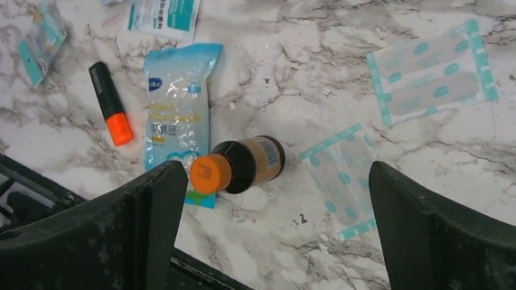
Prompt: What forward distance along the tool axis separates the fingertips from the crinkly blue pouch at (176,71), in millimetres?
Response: 195 millimetres ahead.

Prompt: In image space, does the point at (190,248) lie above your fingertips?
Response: No.

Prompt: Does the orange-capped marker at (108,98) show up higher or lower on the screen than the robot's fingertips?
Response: In the image, the orange-capped marker at (108,98) appears higher than the robot's fingertips.

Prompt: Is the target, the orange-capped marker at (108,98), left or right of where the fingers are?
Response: My answer: left.

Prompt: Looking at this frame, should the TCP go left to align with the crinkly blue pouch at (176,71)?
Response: Yes.

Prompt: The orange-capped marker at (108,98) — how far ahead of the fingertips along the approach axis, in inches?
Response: Around 8.4 inches forward.

